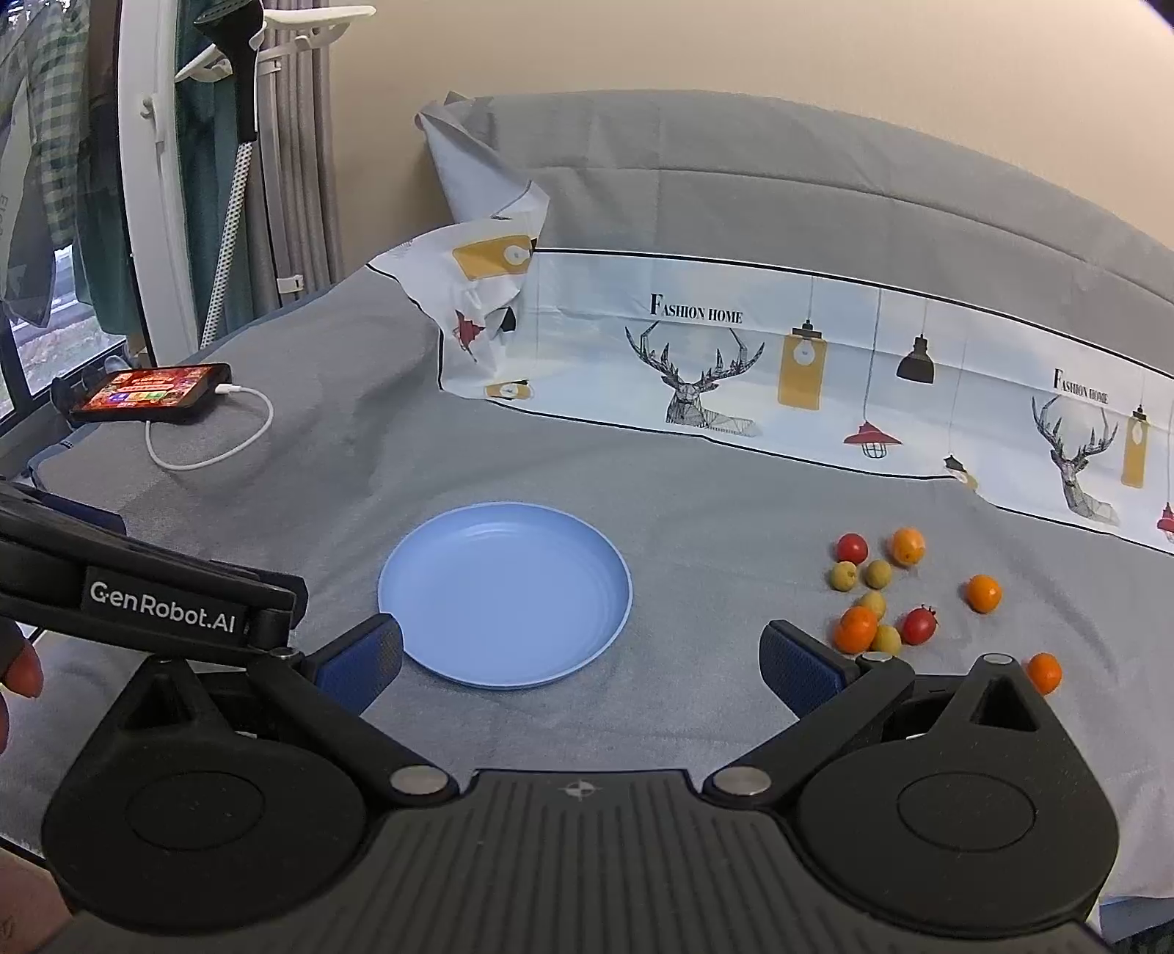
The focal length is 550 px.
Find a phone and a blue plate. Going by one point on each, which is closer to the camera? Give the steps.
Phone: at (173, 395), depth ≈ 34.5 cm
Blue plate: at (499, 594), depth ≈ 43.1 cm
Comparison: 34.5 < 43.1
Answer: phone
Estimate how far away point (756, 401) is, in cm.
71.1
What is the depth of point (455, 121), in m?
0.685
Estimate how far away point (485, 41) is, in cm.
71.7
